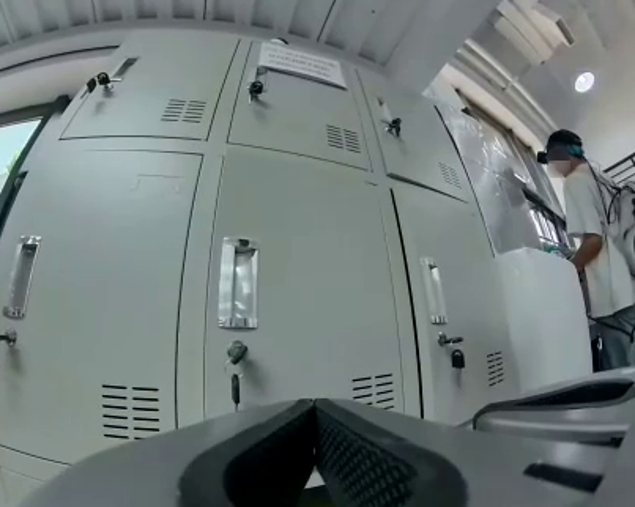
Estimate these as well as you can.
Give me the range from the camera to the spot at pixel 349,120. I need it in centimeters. 47.3 cm
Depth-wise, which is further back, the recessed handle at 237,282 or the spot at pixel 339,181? the spot at pixel 339,181
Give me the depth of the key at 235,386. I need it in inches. 7.4 in
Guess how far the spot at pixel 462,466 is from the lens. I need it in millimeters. 38 mm
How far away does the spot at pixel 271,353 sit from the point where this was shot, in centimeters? 24.3 cm
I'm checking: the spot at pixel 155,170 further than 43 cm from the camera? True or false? false
